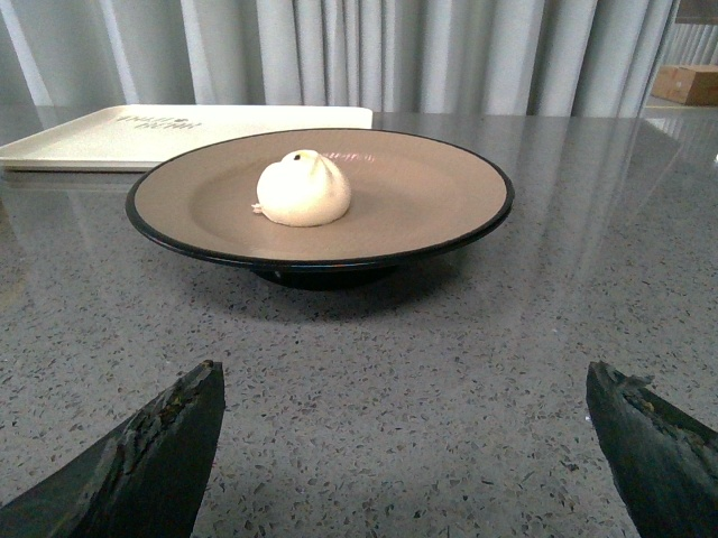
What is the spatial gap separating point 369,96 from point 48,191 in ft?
1.492

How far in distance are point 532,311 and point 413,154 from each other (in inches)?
6.18

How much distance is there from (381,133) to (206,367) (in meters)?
0.293

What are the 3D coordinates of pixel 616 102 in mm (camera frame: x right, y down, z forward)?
(383, -257, 660)

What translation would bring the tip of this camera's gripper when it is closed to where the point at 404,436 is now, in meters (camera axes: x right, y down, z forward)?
(0.009, 0.038, 0.065)

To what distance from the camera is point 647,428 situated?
0.079m

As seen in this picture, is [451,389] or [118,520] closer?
[118,520]

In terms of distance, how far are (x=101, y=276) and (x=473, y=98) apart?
614 millimetres

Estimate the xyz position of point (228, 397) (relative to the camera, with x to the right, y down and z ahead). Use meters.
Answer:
(-0.053, 0.050, 0.181)

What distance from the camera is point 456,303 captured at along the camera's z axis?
0.241m

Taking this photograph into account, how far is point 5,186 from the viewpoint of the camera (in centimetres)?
40.7

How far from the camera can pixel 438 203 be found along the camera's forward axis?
297 mm

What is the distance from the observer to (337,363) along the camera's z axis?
200 mm

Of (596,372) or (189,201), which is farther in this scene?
(189,201)

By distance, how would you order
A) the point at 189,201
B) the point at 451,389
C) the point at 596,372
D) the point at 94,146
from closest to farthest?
the point at 596,372 → the point at 451,389 → the point at 189,201 → the point at 94,146

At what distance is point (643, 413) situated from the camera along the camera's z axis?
81mm

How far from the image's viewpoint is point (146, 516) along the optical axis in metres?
0.072

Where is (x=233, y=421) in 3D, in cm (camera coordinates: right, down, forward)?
(-4.8, 5.7, 17.0)

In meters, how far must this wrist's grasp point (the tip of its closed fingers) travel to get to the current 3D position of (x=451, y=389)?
0.094

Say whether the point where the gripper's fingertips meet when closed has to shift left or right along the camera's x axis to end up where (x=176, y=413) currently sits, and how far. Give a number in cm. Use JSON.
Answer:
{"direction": "left", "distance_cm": 4.1}

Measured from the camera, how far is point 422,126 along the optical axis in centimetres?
61.5

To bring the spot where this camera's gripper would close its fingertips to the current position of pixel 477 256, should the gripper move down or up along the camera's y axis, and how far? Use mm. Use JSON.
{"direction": "up", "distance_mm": 34}

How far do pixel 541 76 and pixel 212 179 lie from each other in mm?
578

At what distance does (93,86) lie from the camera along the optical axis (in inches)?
29.40

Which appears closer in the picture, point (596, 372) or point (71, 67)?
point (596, 372)

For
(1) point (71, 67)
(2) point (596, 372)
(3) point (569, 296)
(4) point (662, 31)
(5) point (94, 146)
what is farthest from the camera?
(1) point (71, 67)

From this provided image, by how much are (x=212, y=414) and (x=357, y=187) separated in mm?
256
